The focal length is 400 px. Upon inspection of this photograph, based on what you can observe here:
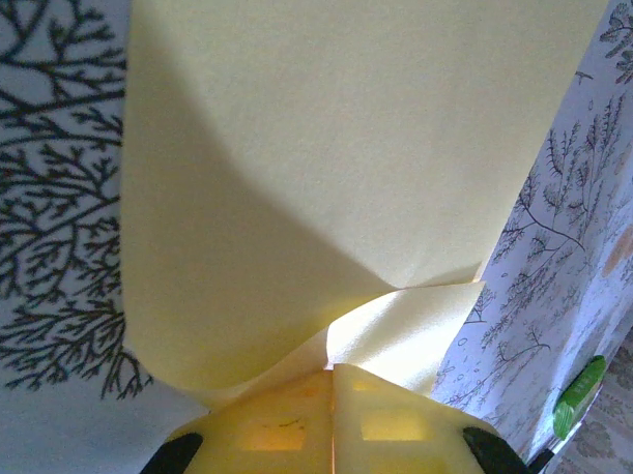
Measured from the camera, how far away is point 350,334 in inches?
3.58

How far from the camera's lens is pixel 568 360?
1.009 feet

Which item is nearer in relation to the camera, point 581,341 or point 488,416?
point 488,416

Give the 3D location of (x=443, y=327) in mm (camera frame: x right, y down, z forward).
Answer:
(38, 27, 120)

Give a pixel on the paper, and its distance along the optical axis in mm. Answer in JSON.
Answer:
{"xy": [332, 165], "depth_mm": 67}

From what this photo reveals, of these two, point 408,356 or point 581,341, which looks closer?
point 408,356

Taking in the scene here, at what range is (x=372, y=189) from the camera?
2.96 inches

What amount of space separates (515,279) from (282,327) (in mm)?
109

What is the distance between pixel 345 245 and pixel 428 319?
0.048 m

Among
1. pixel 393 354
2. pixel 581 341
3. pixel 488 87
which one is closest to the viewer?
pixel 488 87

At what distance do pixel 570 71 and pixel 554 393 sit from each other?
318 mm

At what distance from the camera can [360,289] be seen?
0.281ft

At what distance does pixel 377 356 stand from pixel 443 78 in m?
0.067

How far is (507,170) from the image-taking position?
0.106 meters

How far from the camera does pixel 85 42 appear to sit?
1.55 inches

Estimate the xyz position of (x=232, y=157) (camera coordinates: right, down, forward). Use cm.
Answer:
(-1.1, -1.1, 5.5)

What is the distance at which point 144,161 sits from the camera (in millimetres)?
48

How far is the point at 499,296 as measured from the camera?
0.145 m
